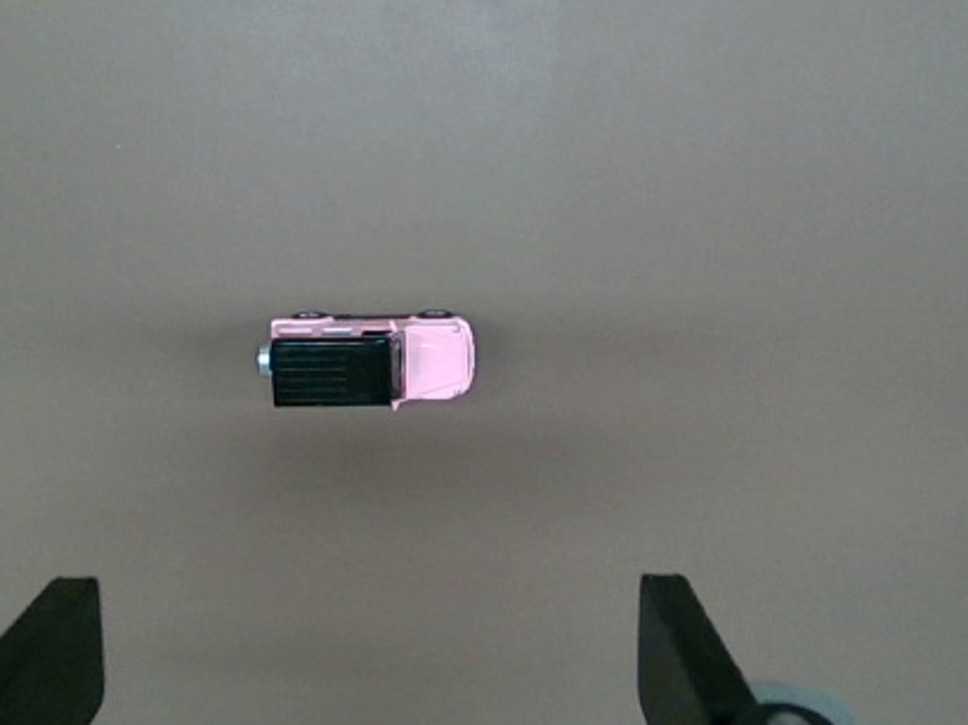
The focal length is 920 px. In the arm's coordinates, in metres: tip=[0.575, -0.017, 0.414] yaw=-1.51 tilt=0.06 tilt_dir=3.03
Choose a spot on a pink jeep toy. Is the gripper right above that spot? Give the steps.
Pink jeep toy: pixel (369, 364)
Where the gripper would land: (421, 246)
Offset right in the picture ≈ -0.031 m
Offset up in the picture ≈ -0.061 m
Picture right, in the arm's axes = (cos(yaw), sin(yaw)) = (cos(-1.51), sin(-1.51)) = (0.061, -0.998)
Picture up, in the arm's axes = (-sin(yaw), cos(yaw)) = (0.998, 0.061)
Move = offset right * picture right + offset up * picture up = -0.031 * (0.061, -0.998) + (-0.061) * (0.998, 0.061) = (-0.063, 0.027) m
Target = tip + move = (0.575, -0.017) + (-0.063, 0.027) = (0.512, 0.010) m
Distance to move = sqrt((-0.063)^2 + 0.027^2) = 0.069 m
Lined up (within 0.02 m)? 0.069 >= 0.02, so no
